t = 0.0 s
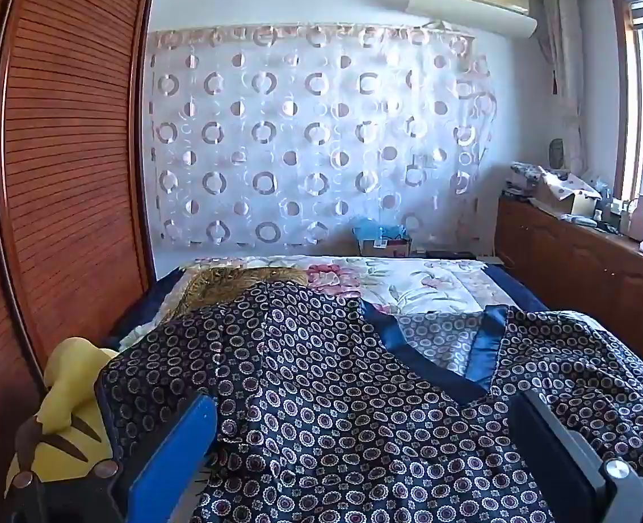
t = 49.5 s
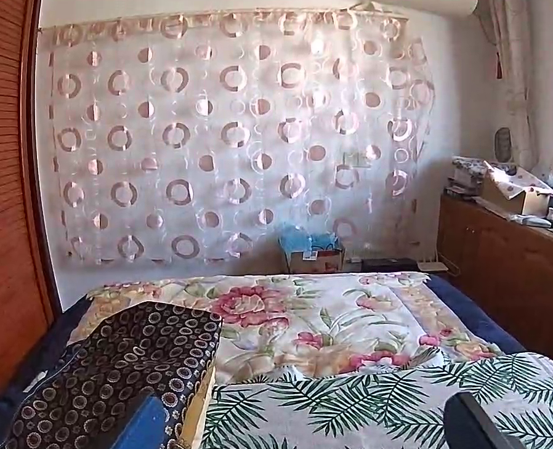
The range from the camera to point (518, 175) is 5.8 feet.
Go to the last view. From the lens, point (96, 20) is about 5.7 feet away.
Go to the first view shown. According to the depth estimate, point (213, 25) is 5.7 feet from the camera.
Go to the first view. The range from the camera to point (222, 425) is 0.8 feet.
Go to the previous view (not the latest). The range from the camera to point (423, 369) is 1.3 feet.
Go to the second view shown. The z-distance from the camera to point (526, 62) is 5.6 feet.
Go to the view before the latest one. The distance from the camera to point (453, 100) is 6.3 feet.
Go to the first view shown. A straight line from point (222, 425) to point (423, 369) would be 0.8 feet long.
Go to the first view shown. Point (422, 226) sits 7.1 feet from the camera.
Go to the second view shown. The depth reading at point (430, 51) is 6.5 feet.
